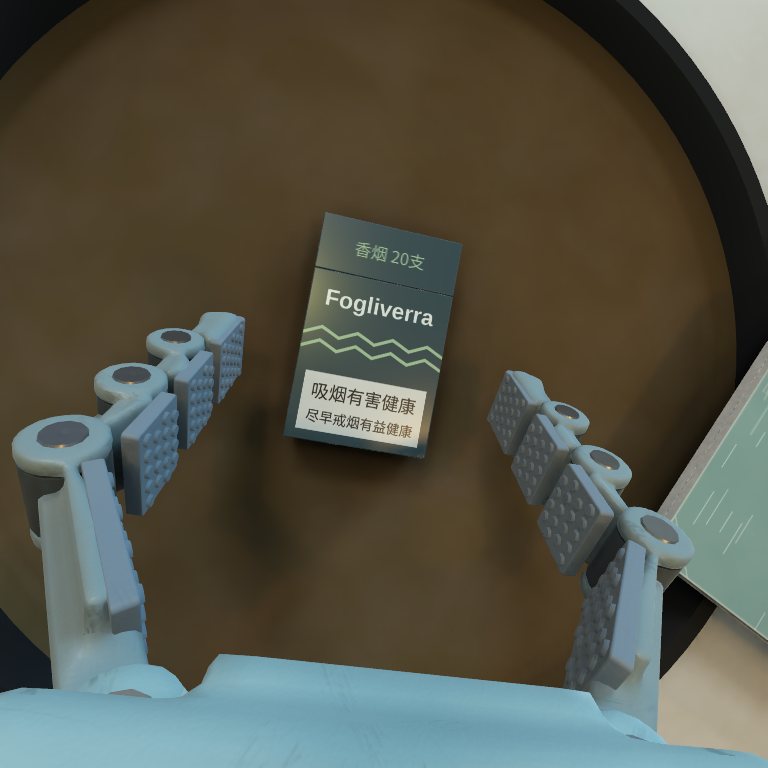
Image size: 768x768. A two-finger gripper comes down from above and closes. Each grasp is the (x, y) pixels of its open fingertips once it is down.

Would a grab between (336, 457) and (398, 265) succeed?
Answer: No

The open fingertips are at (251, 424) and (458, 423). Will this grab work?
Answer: Yes

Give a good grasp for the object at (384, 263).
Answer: [[278, 323], [457, 359]]

